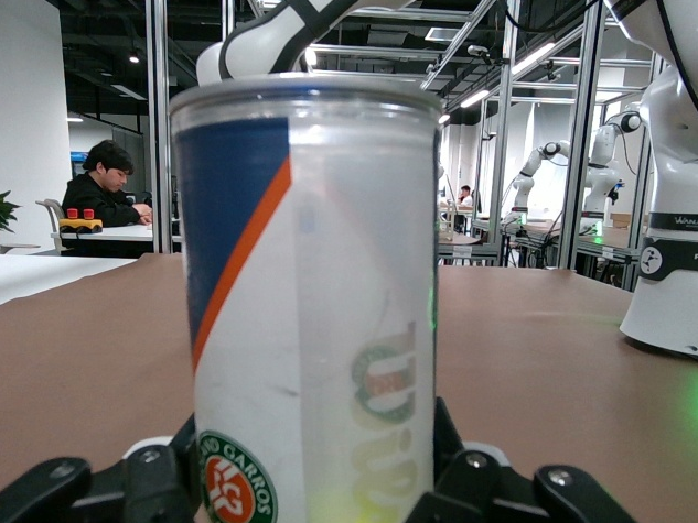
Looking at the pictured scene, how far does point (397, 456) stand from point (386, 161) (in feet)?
0.232

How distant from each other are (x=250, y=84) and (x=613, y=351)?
62.0 centimetres

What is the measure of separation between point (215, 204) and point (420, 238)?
0.047 meters

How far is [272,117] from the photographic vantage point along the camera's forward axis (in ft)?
0.281

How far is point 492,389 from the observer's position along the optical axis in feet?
1.419

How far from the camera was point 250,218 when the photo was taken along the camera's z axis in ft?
0.295

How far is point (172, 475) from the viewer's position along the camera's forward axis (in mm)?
104

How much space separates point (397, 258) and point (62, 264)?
3.910 feet

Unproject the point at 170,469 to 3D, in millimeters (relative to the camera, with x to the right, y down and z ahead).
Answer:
(-46, 54, 109)

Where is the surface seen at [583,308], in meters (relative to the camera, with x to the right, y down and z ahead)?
(0.432, 0.087, 0.778)

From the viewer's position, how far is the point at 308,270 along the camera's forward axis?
0.297ft

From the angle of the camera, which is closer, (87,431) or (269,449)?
(269,449)

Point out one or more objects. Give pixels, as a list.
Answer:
- upright clear tennis ball can (315, 294)

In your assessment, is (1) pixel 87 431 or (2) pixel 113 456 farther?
(1) pixel 87 431

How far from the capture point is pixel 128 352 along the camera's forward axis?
1.631ft

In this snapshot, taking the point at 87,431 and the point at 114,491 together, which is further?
the point at 87,431

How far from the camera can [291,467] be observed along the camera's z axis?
0.098 m

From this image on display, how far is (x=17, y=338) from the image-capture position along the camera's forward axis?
1.741 feet
